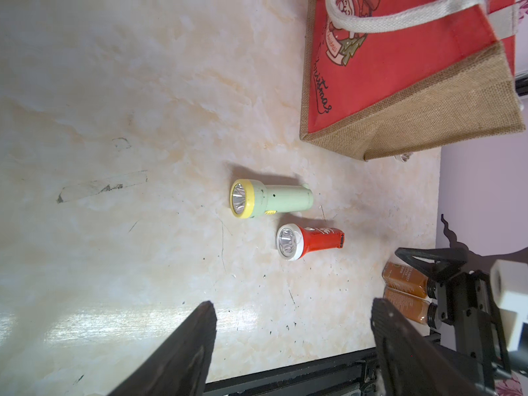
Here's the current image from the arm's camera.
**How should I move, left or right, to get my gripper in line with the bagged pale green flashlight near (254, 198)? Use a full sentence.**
From the hand's current position, the bagged pale green flashlight near (254, 198) is to the left.

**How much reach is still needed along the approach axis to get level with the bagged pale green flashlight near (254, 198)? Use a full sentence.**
The bagged pale green flashlight near (254, 198) lies ahead of the gripper tips, along the gripper axis, by 0.164 m.

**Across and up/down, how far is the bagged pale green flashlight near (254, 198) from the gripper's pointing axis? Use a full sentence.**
In the gripper's frame, pointing the fingers straight at the bagged pale green flashlight near (254, 198) calls for a shift of 0.043 m to the left and 0.037 m down.

